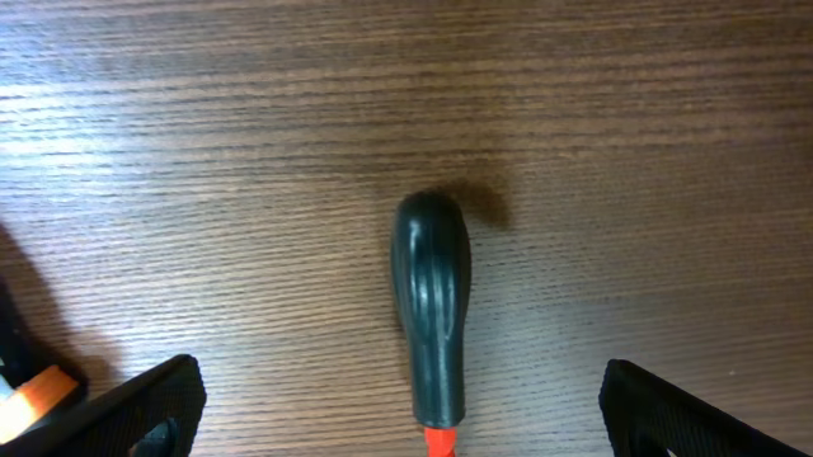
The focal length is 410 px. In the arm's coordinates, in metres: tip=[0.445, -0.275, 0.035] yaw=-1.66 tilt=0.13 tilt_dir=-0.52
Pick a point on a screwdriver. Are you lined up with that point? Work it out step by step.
Screwdriver: at (430, 254)
Where the gripper would land: (397, 317)
Error right in the picture ~ 0.008 m
Error up in the picture ~ 0.021 m
Picture right, in the arm's axes = (cos(yaw), sin(yaw)) = (cos(-1.66), sin(-1.66)) = (-0.089, -0.996)
Picture up, in the arm's axes = (-sin(yaw), cos(yaw)) = (0.996, -0.089)
Move = error right * picture right + error up * picture up = 0.008 * (-0.089, -0.996) + 0.021 * (0.996, -0.089) = (0.020, -0.010) m
New position = tip + move = (0.445, -0.275) + (0.020, -0.010) = (0.465, -0.285) m
Distance to move = sqrt(0.020**2 + (-0.010)**2) = 0.022 m
Lined up (within 0.02 m)? 0.022 >= 0.02, so no
